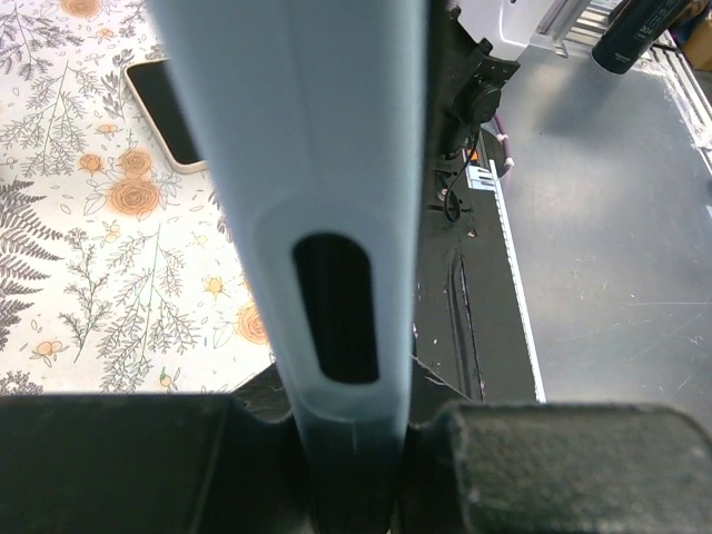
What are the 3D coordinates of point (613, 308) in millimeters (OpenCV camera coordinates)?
(286, 42, 481)

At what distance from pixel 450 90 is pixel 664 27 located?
1.546 feet

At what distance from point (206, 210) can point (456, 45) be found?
11.16 inches

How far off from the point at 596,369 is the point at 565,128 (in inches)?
13.91

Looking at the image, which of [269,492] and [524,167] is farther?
[524,167]

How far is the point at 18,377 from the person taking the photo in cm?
31.6

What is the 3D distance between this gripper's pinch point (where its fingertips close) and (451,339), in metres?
0.29

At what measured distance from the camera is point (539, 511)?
29 millimetres

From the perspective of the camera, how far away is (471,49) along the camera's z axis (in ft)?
1.29

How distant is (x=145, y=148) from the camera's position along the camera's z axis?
17.02 inches

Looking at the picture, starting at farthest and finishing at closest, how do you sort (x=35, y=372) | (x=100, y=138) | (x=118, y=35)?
(x=118, y=35) > (x=100, y=138) > (x=35, y=372)

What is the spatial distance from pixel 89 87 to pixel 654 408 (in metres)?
0.55

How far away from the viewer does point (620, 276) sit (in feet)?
1.66

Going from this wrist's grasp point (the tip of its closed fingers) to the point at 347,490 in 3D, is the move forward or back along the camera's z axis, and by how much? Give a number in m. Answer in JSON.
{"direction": "back", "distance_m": 0.072}

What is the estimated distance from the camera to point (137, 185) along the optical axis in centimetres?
41.2

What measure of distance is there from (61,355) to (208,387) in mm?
113

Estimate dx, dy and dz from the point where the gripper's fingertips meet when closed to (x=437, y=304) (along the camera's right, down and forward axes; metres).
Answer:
(0.081, 0.014, 0.282)

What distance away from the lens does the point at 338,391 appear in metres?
0.06

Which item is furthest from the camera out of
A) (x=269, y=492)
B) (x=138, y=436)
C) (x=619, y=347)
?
(x=619, y=347)

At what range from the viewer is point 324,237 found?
0.04 metres

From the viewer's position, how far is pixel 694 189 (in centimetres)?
62.0

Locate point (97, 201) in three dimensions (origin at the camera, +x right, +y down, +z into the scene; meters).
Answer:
(-0.239, -0.063, 0.394)

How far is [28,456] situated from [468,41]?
1.456 ft

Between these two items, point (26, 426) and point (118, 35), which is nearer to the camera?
point (26, 426)

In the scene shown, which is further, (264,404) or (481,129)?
(481,129)

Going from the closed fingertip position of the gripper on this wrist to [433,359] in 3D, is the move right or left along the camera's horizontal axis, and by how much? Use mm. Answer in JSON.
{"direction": "right", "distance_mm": 72}

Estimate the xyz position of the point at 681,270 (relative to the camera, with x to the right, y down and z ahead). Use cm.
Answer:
(40.4, 0.0, 53.5)
